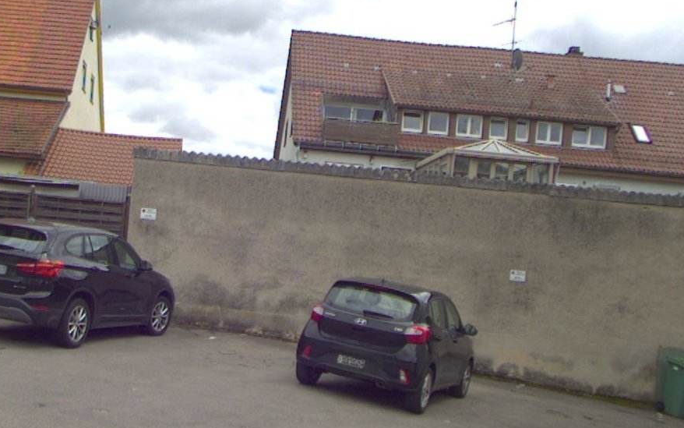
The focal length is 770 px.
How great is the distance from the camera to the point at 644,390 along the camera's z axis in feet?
53.1

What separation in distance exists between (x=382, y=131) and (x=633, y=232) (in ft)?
58.2

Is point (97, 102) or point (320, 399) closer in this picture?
point (320, 399)

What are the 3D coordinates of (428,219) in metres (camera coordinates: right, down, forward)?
(1.63, 0.12, 15.68)

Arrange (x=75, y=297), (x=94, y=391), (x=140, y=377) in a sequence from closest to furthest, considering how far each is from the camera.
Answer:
(x=94, y=391), (x=140, y=377), (x=75, y=297)

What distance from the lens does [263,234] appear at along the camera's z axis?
594 inches

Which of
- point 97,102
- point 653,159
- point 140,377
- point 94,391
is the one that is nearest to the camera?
point 94,391

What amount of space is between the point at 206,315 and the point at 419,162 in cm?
2028

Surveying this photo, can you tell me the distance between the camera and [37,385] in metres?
7.43

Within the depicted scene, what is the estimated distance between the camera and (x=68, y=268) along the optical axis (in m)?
9.46

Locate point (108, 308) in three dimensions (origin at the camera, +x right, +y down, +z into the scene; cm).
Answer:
(-330, 127, 1050)

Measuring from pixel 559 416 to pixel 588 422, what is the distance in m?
0.42

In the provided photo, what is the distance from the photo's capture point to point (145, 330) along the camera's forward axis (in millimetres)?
12178

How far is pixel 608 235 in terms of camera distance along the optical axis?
16.3m

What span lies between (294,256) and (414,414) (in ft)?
20.0

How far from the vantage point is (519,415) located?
11.3 m

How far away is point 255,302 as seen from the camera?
14.9m

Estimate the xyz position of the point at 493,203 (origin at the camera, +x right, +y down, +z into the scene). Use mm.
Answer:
(2897, -174, 15935)

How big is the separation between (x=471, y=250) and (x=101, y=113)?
30015mm

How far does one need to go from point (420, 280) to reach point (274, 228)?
9.94 feet

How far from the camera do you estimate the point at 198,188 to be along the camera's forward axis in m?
14.9

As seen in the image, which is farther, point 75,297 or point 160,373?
point 75,297

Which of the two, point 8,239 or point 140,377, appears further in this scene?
point 8,239
